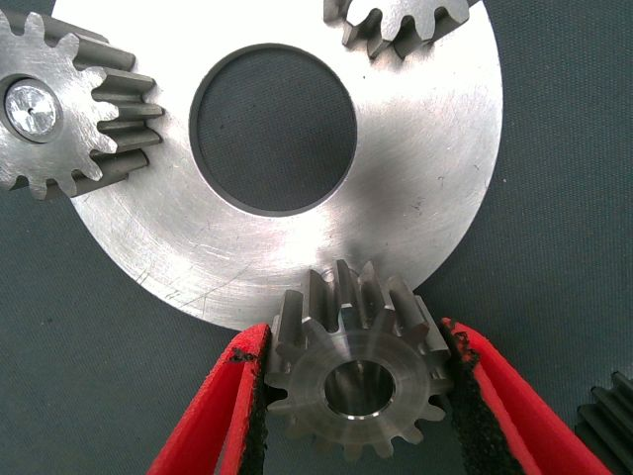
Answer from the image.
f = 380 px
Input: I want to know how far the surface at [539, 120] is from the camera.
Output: 0.124 m
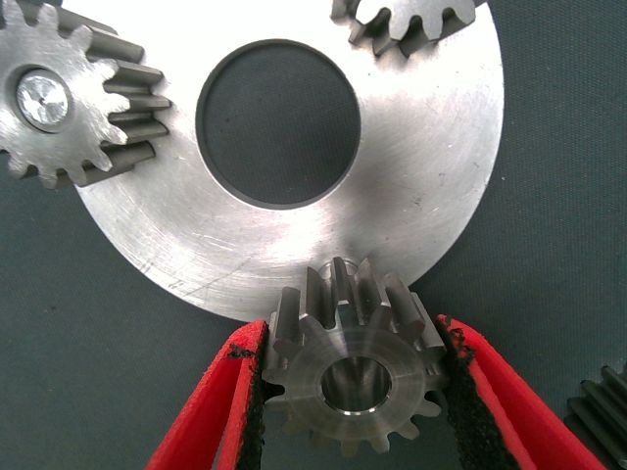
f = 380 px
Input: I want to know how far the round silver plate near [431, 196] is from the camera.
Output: 0.124 m
